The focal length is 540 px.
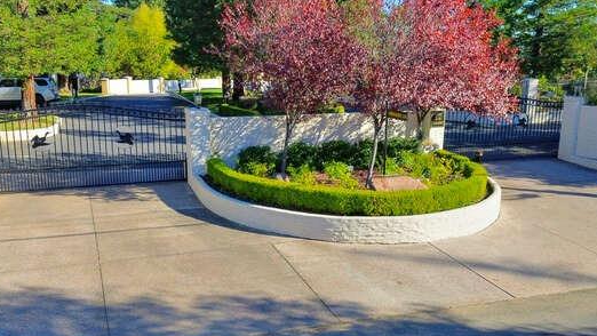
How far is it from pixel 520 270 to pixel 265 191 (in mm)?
3920

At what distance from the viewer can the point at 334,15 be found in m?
9.27

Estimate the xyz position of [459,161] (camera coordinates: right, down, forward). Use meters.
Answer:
(3.30, -0.13, 11.15)

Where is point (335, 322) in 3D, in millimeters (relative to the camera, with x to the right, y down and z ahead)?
(386, 1613, 5576)

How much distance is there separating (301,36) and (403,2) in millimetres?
1771

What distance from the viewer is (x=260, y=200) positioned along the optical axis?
882cm

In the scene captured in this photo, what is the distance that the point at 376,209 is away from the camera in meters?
8.07

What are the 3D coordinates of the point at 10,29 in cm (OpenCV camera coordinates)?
(-988, -477, 1821)

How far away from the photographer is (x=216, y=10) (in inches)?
803

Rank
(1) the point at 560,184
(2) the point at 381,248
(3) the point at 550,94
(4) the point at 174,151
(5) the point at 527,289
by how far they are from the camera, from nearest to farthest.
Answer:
(5) the point at 527,289
(2) the point at 381,248
(1) the point at 560,184
(4) the point at 174,151
(3) the point at 550,94

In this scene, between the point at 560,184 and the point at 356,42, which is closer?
the point at 356,42

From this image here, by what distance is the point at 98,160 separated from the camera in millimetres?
14023

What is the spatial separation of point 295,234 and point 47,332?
390 cm

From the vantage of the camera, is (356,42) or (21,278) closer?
(21,278)

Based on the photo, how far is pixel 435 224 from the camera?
26.7 ft

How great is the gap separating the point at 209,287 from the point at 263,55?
477 cm

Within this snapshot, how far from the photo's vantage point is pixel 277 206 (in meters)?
8.63

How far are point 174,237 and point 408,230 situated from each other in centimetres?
355

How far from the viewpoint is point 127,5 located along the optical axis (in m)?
74.0

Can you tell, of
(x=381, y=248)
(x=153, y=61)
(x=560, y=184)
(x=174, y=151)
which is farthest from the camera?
(x=153, y=61)

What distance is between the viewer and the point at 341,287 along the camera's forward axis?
642 cm

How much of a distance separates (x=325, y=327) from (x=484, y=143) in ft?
37.2

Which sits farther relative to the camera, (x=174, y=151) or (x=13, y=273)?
(x=174, y=151)
